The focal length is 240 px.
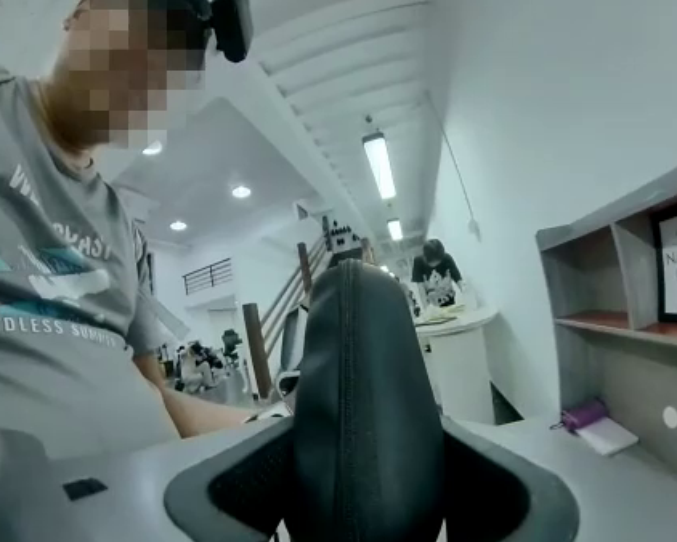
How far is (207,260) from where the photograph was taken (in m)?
5.85

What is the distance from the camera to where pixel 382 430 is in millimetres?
73

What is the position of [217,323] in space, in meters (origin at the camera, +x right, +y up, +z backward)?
(-3.140, -1.279, -5.903)

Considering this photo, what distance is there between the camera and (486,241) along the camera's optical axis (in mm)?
1391

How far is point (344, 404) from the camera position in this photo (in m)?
0.08

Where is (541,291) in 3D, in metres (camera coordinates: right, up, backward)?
(0.837, -0.063, -0.806)

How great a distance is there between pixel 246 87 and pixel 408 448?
6.124 ft

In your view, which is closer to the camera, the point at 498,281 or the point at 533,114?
the point at 533,114

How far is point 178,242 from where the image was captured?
6.13 m

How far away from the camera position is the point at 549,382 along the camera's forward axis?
774 millimetres

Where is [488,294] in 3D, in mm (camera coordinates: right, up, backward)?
(1064, -147, -1530)

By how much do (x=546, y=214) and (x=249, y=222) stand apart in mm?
5720

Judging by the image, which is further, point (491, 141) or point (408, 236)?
point (408, 236)

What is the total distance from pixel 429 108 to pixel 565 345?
2.21 metres

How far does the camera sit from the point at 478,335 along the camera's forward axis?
106.9cm

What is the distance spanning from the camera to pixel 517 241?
37.94 inches

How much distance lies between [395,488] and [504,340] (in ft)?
5.49

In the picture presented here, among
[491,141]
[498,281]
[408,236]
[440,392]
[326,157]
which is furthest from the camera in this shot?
[408,236]

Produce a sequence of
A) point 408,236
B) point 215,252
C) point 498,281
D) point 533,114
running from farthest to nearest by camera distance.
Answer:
1. point 215,252
2. point 408,236
3. point 498,281
4. point 533,114

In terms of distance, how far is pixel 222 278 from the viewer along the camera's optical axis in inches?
225.23

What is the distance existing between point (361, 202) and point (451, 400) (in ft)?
10.54
